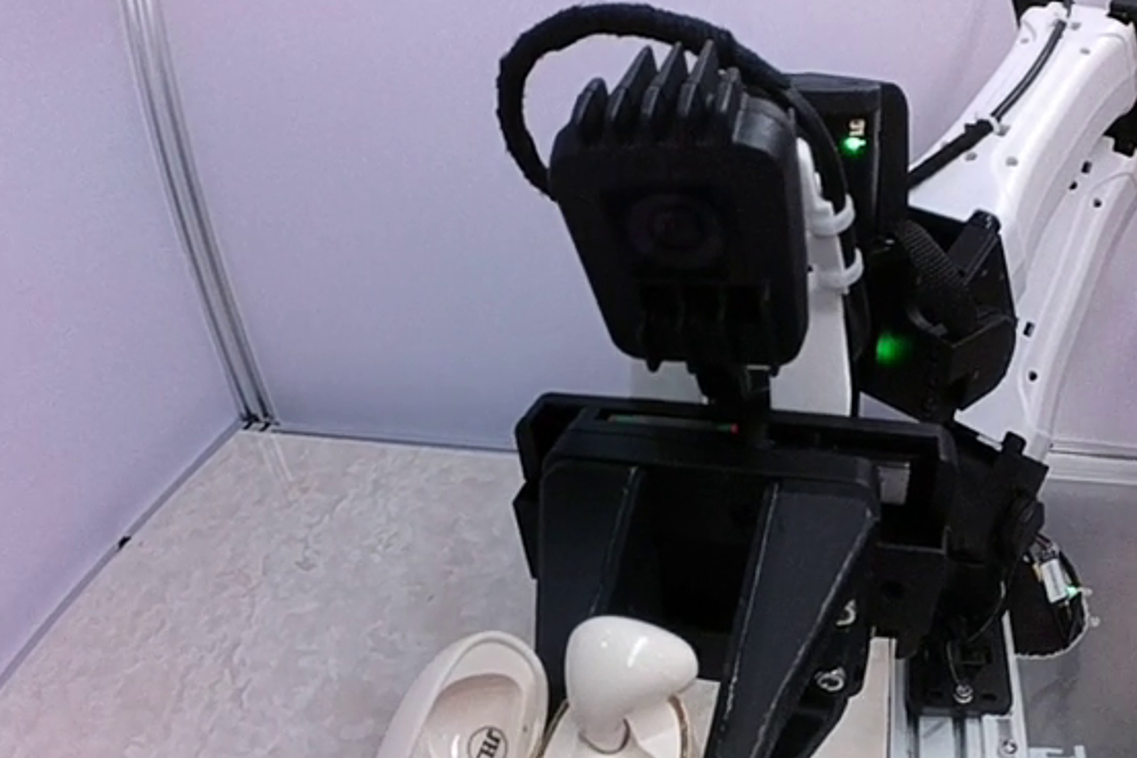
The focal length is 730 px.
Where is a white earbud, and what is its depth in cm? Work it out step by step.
Location: (624, 664)
Edges: (577, 630), (649, 706)
Apparent size = sqrt((649 - 577)^2 + (706 - 630)^2) = 105 px
Actual size ≈ 1.5 cm
Depth = focal length * actual size / apparent size = 730 * 1.5 / 105 = 10.4 cm
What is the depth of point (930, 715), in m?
0.407
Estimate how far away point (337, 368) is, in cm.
77.2
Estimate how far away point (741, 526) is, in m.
0.146
